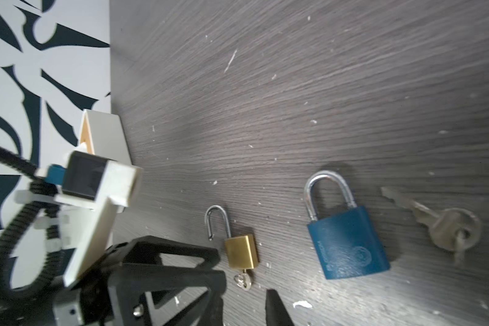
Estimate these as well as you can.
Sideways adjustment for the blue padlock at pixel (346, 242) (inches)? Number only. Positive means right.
2.4
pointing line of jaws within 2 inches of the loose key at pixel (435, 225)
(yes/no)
no
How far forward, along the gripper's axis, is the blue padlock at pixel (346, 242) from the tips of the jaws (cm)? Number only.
3.1
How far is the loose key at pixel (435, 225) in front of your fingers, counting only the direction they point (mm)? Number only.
20
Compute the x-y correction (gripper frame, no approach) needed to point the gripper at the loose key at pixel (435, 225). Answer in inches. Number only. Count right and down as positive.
3.8, -0.9
